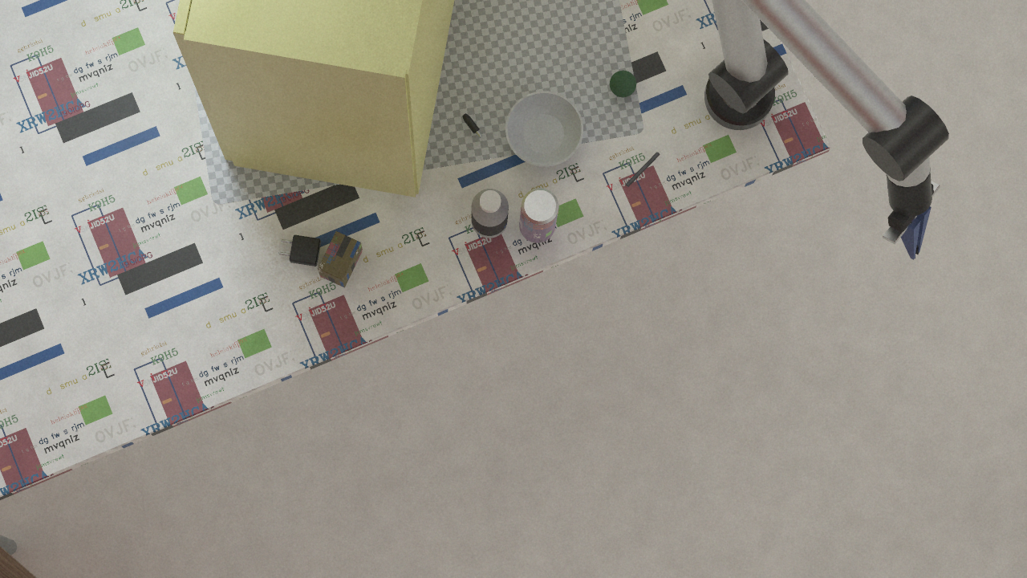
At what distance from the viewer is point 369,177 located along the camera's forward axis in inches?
133.12

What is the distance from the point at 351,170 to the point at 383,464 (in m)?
0.944

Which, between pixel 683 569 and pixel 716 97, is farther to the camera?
pixel 683 569

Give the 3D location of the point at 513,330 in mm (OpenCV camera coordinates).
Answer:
(1, 74, 4220)

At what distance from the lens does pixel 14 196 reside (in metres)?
3.443

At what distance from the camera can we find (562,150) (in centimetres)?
346.2

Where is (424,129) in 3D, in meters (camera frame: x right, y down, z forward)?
(-0.126, -0.226, 3.341)

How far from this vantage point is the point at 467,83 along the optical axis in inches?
137.32

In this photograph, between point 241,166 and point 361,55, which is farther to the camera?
point 241,166

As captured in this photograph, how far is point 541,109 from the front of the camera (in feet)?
11.400

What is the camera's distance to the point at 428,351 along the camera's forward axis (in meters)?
4.209

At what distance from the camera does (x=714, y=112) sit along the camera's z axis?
11.339ft

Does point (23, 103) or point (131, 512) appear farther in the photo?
point (131, 512)

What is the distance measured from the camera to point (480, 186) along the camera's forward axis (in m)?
3.460

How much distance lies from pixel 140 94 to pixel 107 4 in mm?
148

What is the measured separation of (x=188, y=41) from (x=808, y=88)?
1.750m

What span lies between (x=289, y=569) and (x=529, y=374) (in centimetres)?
54.7
